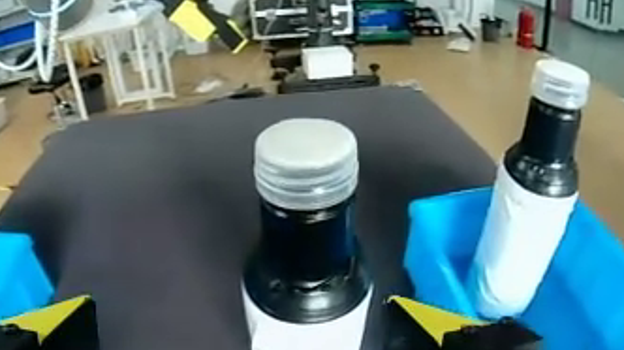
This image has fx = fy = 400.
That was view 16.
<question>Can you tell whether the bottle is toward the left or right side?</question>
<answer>right</answer>
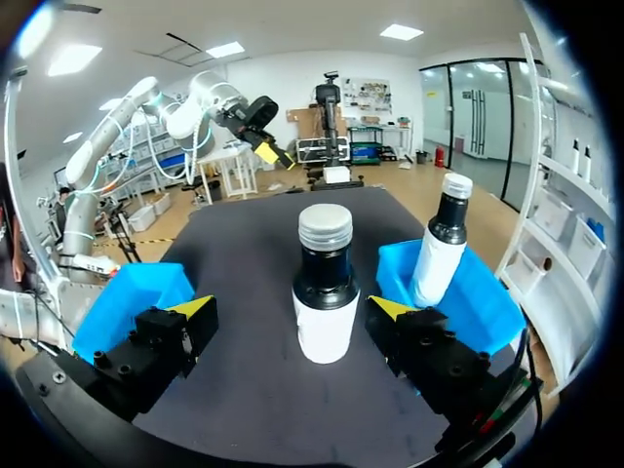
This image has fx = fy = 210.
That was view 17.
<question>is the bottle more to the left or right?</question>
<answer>right</answer>
